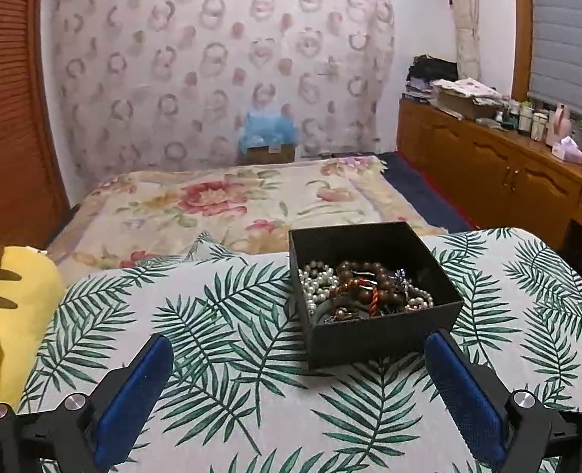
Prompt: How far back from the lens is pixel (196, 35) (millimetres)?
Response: Roughly 1617 mm from the viewpoint.

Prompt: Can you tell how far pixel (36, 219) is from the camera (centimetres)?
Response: It's about 85.8 cm away.

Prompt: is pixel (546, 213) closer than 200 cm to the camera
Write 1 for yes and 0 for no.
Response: 1

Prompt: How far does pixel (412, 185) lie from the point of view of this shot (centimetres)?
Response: It's 122.4 cm away.

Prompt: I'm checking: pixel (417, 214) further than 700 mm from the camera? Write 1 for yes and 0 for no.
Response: 1

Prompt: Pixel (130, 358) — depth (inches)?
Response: 9.6 in from the camera.

